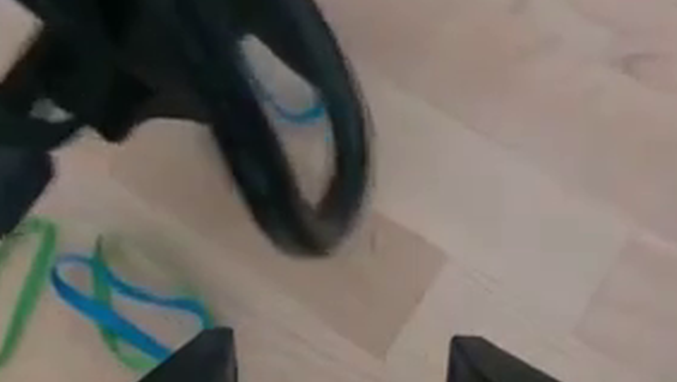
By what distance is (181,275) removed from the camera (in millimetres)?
315

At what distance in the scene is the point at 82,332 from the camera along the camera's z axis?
1.039 ft

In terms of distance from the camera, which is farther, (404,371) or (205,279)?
(205,279)

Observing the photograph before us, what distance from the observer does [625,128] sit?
30.0 cm

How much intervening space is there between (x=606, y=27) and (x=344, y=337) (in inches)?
6.12

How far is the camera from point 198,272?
12.38 inches

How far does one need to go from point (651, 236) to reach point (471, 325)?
0.235 feet

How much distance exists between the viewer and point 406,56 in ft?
1.05

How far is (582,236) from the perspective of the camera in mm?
293

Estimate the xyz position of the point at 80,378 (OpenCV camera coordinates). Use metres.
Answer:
(-0.108, 0.078, 0.312)

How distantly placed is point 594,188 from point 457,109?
5.9 centimetres

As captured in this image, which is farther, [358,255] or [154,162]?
[154,162]

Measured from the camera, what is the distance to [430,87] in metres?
0.32

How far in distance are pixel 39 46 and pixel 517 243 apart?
182 mm

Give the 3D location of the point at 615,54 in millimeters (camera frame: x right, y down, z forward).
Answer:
(104, -52, 308)

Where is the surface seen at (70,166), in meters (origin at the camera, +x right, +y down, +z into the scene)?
(-0.119, -0.011, 0.336)

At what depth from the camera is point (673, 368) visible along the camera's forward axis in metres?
0.28

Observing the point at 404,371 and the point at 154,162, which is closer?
the point at 404,371

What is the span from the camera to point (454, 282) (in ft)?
0.97

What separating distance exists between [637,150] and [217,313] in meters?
0.17

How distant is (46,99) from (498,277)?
17.2 cm
